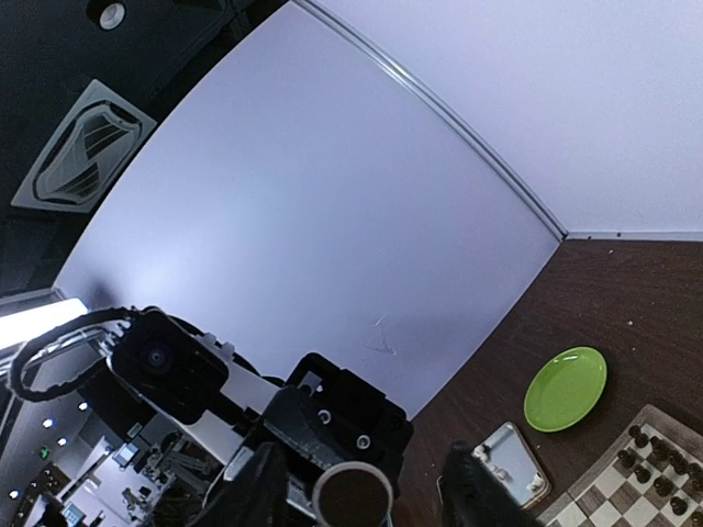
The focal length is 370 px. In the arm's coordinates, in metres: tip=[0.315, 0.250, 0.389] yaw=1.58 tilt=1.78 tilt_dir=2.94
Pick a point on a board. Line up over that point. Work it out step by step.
Board: pixel (606, 499)
Where the gripper would land: (386, 477)
Offset right in the picture ≈ 0.025 m
Offset up in the picture ≈ 0.169 m, after correcting for the viewing angle (in raw pixels, the point is below the landing spot)
Picture right, in the arm's axes = (cos(yaw), sin(yaw)) = (cos(1.58), sin(1.58)) = (-0.009, 1.000)
Picture up, in the arm's axes = (-sin(yaw), cos(yaw)) = (-1.000, -0.009)
Move = offset right × picture right + offset up × picture up = 0.025 × (-0.009, 1.000) + 0.169 × (-1.000, -0.009) = (-0.169, 0.023) m
Target = tip + move = (0.315, 0.250) + (-0.169, 0.023) = (0.146, 0.273) m
Length of the move = √((-0.169)² + 0.023²) = 0.171 m
Already lined up (within 0.02 m)? 0.171 ≥ 0.02, so no
